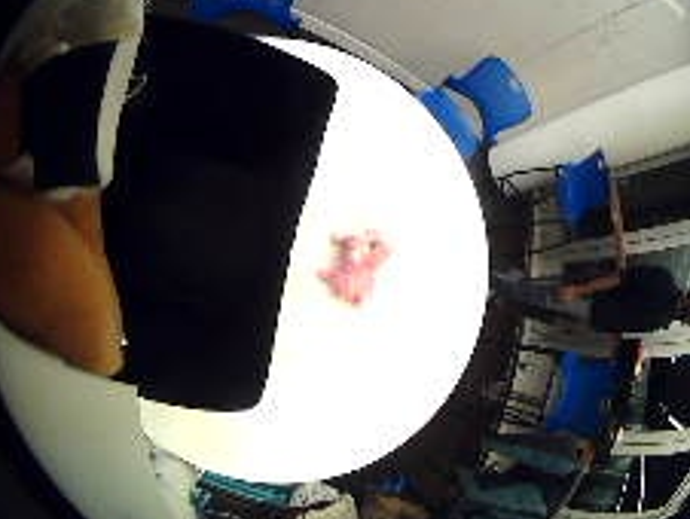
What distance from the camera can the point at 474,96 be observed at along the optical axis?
3.078 ft

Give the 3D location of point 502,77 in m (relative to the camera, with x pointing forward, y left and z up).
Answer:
(0.771, -0.825, 0.951)

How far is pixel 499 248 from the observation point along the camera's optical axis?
1.826m

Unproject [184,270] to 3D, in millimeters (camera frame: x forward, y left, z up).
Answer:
(330, 259, -25)

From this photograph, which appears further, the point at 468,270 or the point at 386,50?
the point at 386,50

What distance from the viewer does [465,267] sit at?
609 millimetres

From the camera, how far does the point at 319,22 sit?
1.143 meters

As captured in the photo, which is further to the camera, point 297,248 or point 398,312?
point 398,312

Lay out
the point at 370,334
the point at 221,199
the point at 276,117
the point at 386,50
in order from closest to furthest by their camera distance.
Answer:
1. the point at 276,117
2. the point at 221,199
3. the point at 370,334
4. the point at 386,50

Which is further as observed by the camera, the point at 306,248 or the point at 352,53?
the point at 352,53

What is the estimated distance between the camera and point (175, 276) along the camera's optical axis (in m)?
0.323

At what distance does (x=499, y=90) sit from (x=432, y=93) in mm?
389

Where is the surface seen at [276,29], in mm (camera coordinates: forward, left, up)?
(632, 337, 940)

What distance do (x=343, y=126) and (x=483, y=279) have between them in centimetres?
61.2

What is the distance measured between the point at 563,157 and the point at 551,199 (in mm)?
1092

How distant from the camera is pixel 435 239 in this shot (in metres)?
0.572

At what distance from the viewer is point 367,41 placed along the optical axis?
1.245 meters

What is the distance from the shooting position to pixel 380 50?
4.268ft

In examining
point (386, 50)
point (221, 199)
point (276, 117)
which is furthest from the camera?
point (386, 50)

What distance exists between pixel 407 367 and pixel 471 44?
1.964m

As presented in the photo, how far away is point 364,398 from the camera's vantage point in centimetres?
47.1

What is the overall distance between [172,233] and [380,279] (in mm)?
413

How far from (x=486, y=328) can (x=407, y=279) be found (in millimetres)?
1664
